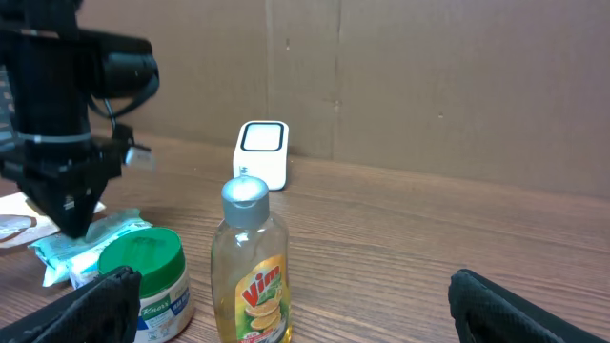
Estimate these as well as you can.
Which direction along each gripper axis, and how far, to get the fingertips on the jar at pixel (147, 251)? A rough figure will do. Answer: 133 mm to the left / 100 mm down / 137 mm forward.
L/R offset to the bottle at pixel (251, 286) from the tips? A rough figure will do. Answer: 36 mm to the left.
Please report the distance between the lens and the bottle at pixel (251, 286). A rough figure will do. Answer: ~212 mm.
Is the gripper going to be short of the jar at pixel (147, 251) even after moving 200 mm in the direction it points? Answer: No.
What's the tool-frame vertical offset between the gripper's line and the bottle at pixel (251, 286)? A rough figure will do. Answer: 89 mm down.
